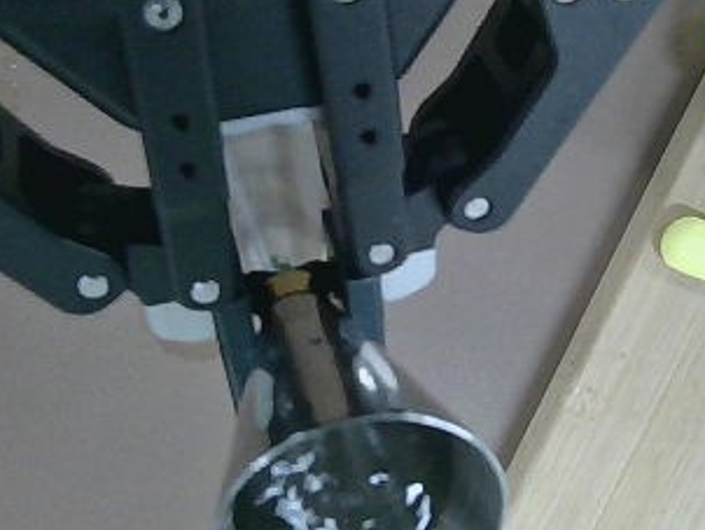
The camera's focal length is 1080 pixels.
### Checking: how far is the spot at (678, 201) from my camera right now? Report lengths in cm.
Looks like 41.7 cm.

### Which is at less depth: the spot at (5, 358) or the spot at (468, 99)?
That would be the spot at (468, 99).

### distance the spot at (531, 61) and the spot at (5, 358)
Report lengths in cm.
I'd say 27.1 cm.

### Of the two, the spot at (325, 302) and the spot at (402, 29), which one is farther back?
The farther one is the spot at (325, 302).

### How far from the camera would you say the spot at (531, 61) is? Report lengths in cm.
18.0 cm, roughly.

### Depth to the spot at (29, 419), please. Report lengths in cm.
Approximately 40.0 cm.

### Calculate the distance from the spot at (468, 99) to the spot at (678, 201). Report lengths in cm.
Around 24.7 cm, point to point.

